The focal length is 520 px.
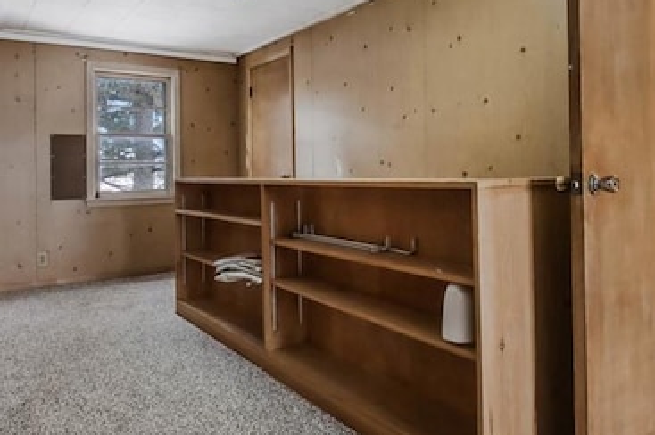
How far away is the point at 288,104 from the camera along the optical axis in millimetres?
4993

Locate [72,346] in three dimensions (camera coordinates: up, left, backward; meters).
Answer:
(-0.77, 1.55, -3.23)

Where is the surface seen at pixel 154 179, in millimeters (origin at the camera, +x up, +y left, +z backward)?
(422, 1843, -5504)

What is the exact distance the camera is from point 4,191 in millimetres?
4691

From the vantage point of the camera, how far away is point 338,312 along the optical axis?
2.72 meters

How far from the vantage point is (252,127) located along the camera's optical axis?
224 inches

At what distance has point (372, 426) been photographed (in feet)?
6.83

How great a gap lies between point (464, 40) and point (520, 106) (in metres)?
0.60

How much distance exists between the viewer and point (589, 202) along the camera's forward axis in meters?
1.64

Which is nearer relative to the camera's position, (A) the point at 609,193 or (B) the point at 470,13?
(A) the point at 609,193

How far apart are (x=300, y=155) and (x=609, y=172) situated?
339cm

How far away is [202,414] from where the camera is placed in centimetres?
233

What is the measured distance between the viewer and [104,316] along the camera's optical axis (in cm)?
389

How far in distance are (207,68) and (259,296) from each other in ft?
10.9

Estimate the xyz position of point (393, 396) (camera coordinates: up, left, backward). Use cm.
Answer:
(-73, -27, -225)

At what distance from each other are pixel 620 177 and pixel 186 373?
220 cm

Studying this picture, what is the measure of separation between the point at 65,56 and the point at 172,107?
113cm

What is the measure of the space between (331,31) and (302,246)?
8.26ft

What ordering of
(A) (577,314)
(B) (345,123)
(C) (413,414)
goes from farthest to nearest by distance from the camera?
(B) (345,123) > (C) (413,414) > (A) (577,314)

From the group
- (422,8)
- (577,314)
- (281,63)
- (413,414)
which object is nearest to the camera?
(577,314)

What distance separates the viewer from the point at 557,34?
2646 millimetres

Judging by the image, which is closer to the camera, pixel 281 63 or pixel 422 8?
pixel 422 8
